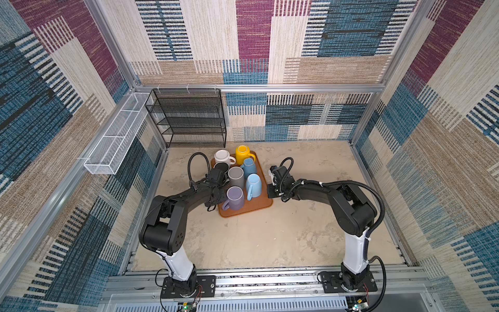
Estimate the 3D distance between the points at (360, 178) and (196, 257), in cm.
91.3
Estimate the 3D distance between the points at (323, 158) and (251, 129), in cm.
45.9
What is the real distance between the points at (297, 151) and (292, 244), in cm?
55.8
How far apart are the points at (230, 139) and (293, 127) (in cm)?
39.3
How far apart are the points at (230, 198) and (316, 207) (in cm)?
42.0
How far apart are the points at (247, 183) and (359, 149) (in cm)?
76.4
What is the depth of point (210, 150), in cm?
120.1
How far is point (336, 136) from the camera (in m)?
1.250
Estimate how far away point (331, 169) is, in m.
1.110
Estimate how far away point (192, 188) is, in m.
0.652
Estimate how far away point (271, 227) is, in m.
0.894
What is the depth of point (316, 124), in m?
1.191
